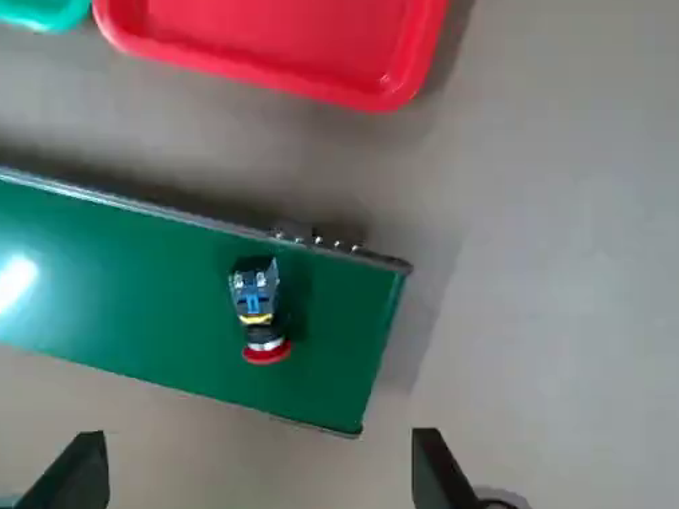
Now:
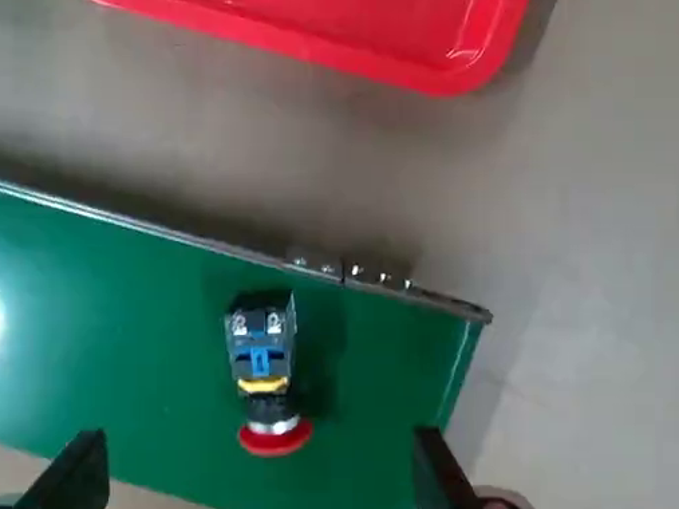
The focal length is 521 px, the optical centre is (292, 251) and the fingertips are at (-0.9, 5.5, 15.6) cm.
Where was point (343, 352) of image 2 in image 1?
[311, 295]
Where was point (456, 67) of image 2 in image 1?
[386, 93]
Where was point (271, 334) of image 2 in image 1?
[259, 286]
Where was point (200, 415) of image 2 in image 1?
[214, 339]
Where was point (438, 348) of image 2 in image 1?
[377, 291]
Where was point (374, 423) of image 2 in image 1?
[335, 342]
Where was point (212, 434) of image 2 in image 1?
[223, 351]
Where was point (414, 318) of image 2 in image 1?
[359, 271]
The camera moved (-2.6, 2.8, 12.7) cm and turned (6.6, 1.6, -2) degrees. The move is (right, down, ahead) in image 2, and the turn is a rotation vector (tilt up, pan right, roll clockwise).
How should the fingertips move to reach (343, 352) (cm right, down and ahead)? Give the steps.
Same point in image 1: (311, 295)
Lens distortion: small
Corrected for the turn = (311, 295) rotated by (-6.6, -1.6, 2) degrees = (294, 357)
Shift in x = 294 - 343 = -49 px
Pixels from centre = 294 - 292 = 2 px
Depth = (focal length * move right - pixels from centre * move ahead) / shift = (521 * (-2.6) - 2 * 12.7) / (-49) = (-1354.6 - 25.4) / (-49) = -1380 / (-49) = 28.2 cm
Right of the camera = (x - centre x) * depth / focal length = (343 - 292) * 28.2 / 521 = 2.8 cm
Down from the camera = (y - centre y) * depth / focal length = (352 - 251) * 28.2 / 521 = 5.5 cm
From the fingertips = (right, down, depth) - fingertips = (2.8, 5.5, 28.2) - (-0.9, 5.5, 15.6) = (3.7, 0.0, 12.6) cm
Between the fingers? no
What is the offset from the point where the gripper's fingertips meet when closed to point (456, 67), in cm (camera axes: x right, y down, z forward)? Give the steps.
Same point in image 1: (386, 93)
Lens distortion: small
Corrected for the turn = (386, 93) rotated by (-6.6, -1.6, 2) degrees = (373, 160)
Shift in y = 160 - 67 = 93 px
Pixels from centre = 160 - 251 = -91 px
Depth = (focal length * move down - pixels from centre * move ahead) / shift = (521 * 2.8 - (-91) * 12.7) / 93 = (1458.8 - (-1155.7)) / 93 = 2614.5 / 93 = 28.1 cm
Right of the camera = (x - centre x) * depth / focal length = (456 - 292) * 28.1 / 521 = 8.8 cm
Down from the camera = (y - centre y) * depth / focal length = (67 - 251) * 28.1 / 521 = -9.9 cm
From the fingertips = (right, down, depth) - fingertips = (8.8, -9.9, 28.1) - (-0.9, 5.5, 15.6) = (9.7, -15.4, 12.5) cm
Between the fingers? no
